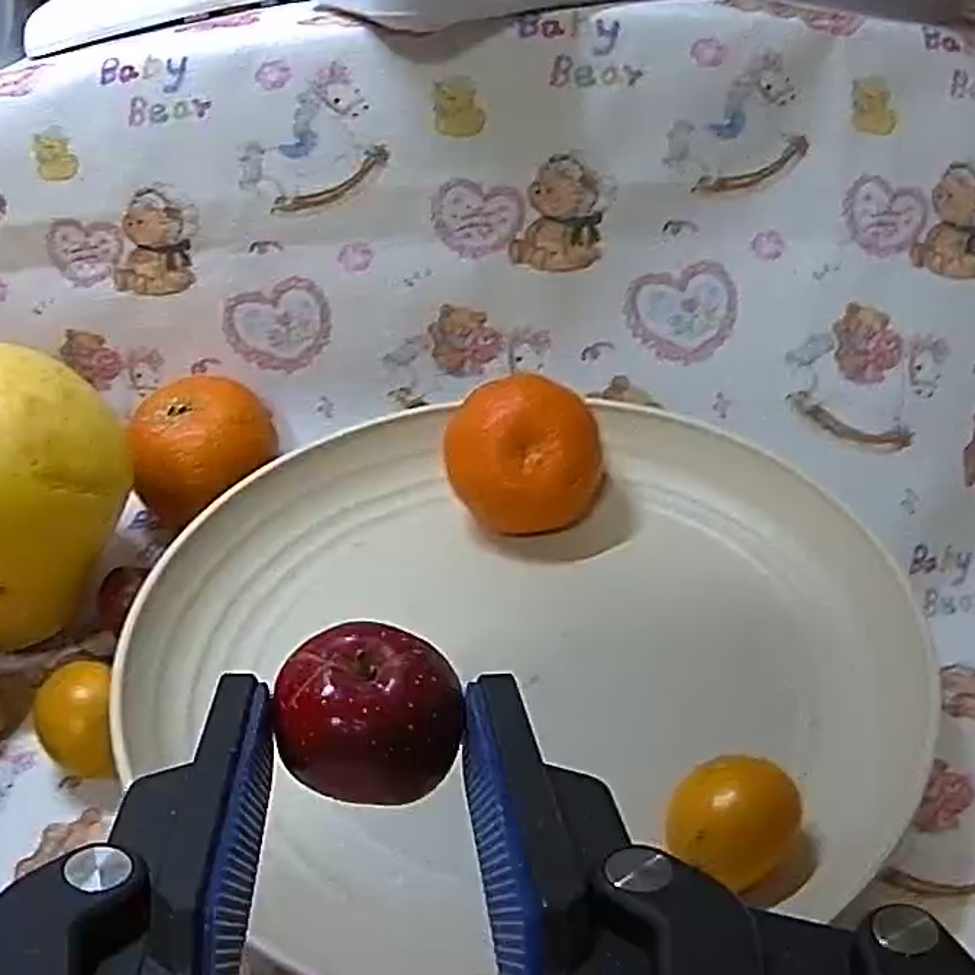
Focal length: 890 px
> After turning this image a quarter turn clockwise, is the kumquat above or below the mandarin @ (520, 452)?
Below.
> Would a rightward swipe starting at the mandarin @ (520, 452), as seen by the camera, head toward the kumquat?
Yes.
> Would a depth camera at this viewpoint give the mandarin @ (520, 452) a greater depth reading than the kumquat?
Yes.
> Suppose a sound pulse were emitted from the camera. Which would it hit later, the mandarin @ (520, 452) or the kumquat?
The mandarin.
